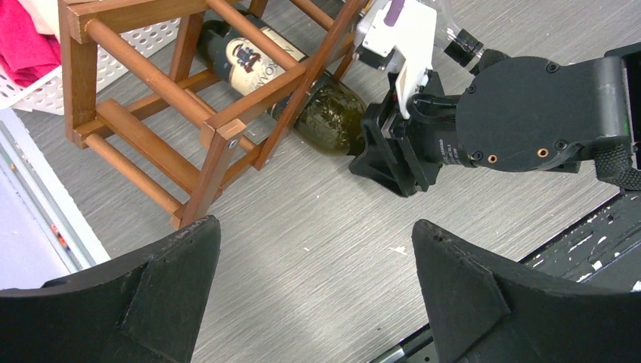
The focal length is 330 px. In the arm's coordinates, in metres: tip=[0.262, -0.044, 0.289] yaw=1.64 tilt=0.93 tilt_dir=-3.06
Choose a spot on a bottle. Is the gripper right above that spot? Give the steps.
Bottle: at (328, 121)
Where the gripper would land: (320, 209)
Gap right in the image ≈ 0.008 m
Gap up in the image ≈ 0.089 m
Image right, in the arm's axes = (cos(yaw), sin(yaw)) = (cos(1.64), sin(1.64)) = (-0.069, 0.998)
Image up, in the arm's axes = (-sin(yaw), cos(yaw)) = (-0.998, -0.069)
Move = gap right × image right + gap up × image up = 0.008 × (-0.069, 0.998) + 0.089 × (-0.998, -0.069) = (-0.089, 0.002) m
Goal = tip + move = (0.262, -0.044) + (-0.089, 0.002) = (0.173, -0.042) m
Length of the move = √((-0.089)² + 0.002²) = 0.089 m
Lined up (within 0.02 m)? 0.089 ≥ 0.02, so no
